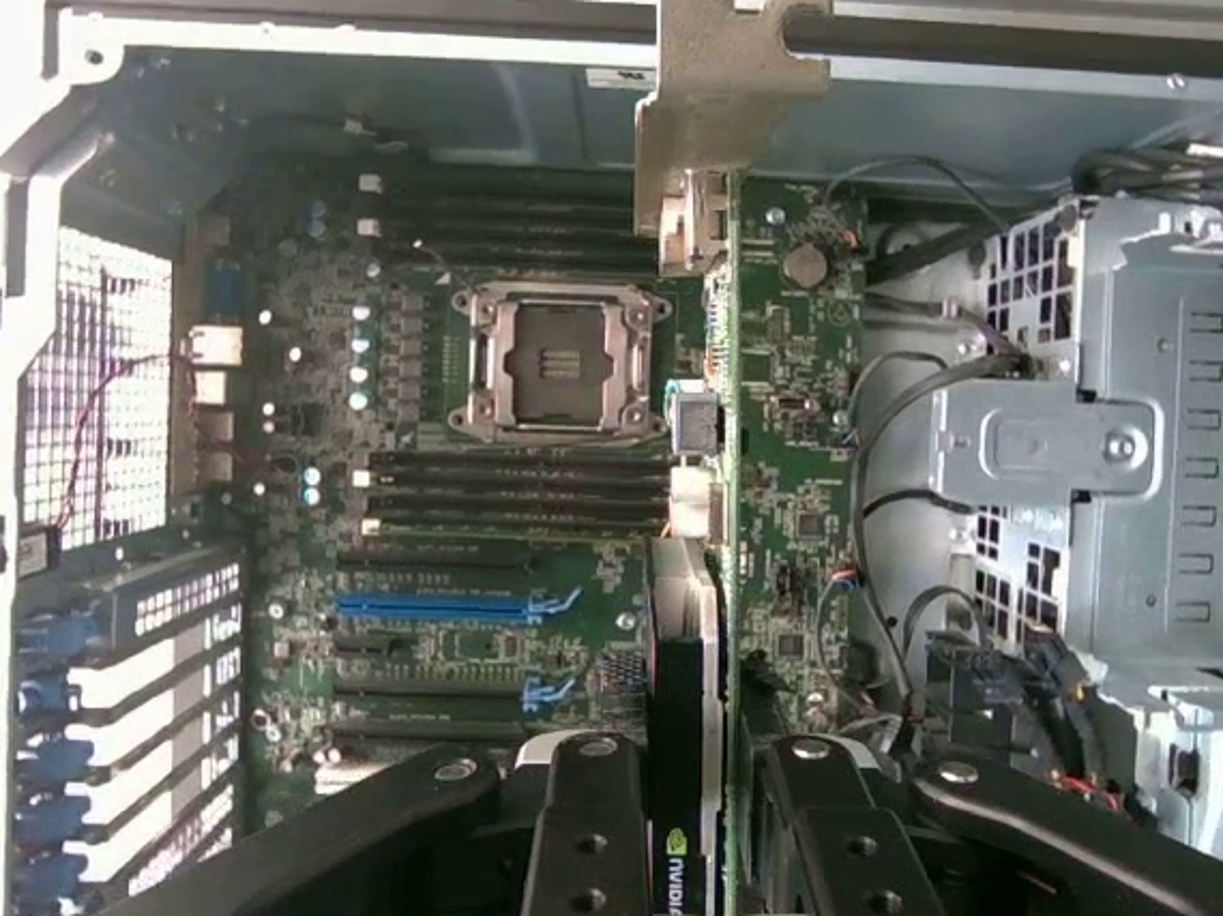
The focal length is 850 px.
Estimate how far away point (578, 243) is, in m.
0.397
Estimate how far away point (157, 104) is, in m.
0.284
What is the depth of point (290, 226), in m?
0.394
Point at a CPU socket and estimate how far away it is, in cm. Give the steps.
Pixel: (558, 350)
Edges: (470, 360), (648, 366)
Size in pixels = sqrt((648 - 470)^2 + (366 - 360)^2) = 178 px
Physical size ≈ 8.3 cm
Distance = focal length * physical size / size in pixels = 850 * 8.3 / 178 = 39.6 cm
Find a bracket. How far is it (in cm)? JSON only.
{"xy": [730, 78], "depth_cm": 11.4}
